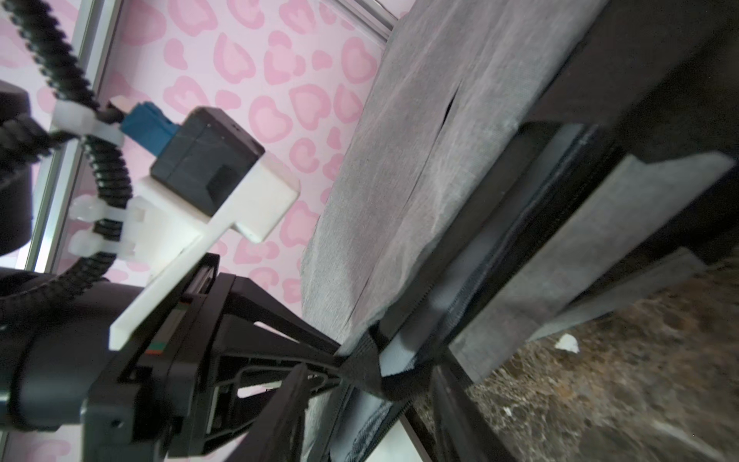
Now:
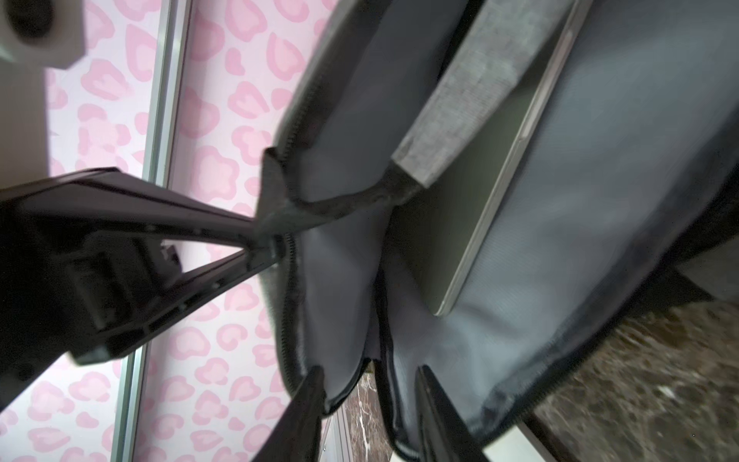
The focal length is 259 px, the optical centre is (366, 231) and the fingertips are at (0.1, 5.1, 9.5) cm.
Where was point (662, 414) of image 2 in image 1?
[503, 429]
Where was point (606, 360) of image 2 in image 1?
[476, 386]
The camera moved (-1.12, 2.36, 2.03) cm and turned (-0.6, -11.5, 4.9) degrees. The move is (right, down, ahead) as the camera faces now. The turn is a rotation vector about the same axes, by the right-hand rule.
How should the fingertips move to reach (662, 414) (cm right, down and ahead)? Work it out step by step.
Match in image 1: (503, 429)
Lens distortion: small
Corrected for the turn = (503, 429) rotated by (0.6, 11.5, -4.9) degrees = (597, 438)
Parallax in x = 597 - 662 = -65 px
Pixels from centre = 597 - 366 = 231 px
Depth = (focal length · move right - pixels from centre · move ahead) / parallax = (259 · (-1.12) - 231 · 2.03) / (-65) = (-290.08 - 468.93) / (-65) = -759.01 / (-65) = 11.7 cm
Right of the camera ≈ 13.4 cm
Down from the camera ≈ 7.7 cm
Offset = (right, down, depth) - fingertips = (13.4, 7.7, 11.7) - (0.1, 5.1, 9.5) = (13.3, 2.6, 2.2) cm
Between the fingers? no
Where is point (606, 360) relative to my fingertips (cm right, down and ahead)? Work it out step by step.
Match in image 1: (476, 386)
Lens distortion: small
Corrected for the turn = (476, 386) rotated by (0.6, 11.5, -4.9) degrees = (558, 388)
Parallax in x = 558 - 606 = -48 px
Pixels from centre = 558 - 366 = 192 px
Depth = (focal length · move right - pixels from centre · move ahead) / parallax = (259 · (-1.12) - 192 · 2.03) / (-48) = (-290.08 - 389.76) / (-48) = -679.84 / (-48) = 14.2 cm
Right of the camera ≈ 13.2 cm
Down from the camera ≈ 6.6 cm
Offset = (right, down, depth) - fingertips = (13.2, 6.6, 14.2) - (0.1, 5.1, 9.5) = (13.1, 1.5, 4.7) cm
Between the fingers? no
